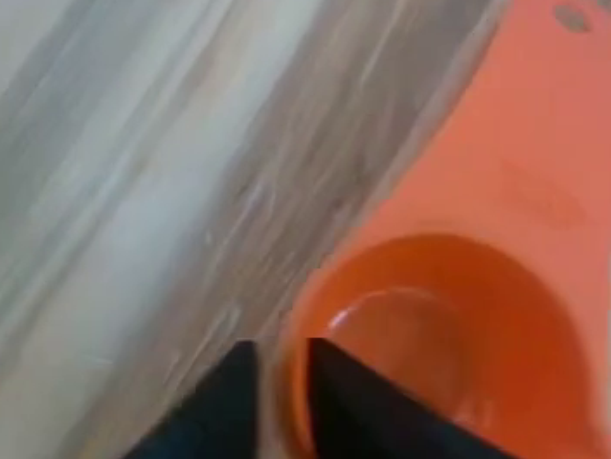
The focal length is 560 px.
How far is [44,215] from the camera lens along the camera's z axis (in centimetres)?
12.5

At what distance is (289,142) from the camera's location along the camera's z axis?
138 mm

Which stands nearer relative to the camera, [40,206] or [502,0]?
[40,206]

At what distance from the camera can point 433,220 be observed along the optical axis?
5.13 inches

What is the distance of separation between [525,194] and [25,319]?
119 mm

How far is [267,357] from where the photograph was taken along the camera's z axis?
0.421 feet

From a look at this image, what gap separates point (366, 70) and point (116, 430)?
4.13 inches

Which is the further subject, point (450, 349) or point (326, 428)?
point (450, 349)

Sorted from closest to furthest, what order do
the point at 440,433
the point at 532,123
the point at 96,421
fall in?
the point at 440,433
the point at 96,421
the point at 532,123

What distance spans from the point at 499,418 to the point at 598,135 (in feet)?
0.240

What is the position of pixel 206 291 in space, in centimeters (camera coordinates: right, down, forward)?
(-2.3, 1.5, 12.9)

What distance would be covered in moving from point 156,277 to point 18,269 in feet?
0.106

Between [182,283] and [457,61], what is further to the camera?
[457,61]

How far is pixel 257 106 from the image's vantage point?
0.454 feet

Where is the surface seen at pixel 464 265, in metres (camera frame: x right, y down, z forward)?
(0.035, 0.008, 0.130)

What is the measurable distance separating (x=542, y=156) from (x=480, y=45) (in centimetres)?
3.3

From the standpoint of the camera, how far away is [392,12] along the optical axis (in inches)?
5.86

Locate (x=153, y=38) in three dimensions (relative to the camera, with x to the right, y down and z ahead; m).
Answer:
(-0.038, -0.047, 0.137)

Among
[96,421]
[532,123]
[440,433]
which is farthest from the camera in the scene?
[532,123]

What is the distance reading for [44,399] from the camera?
118 mm

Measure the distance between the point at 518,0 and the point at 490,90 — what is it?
27mm

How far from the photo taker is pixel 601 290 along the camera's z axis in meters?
0.142

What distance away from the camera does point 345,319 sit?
12.8 cm
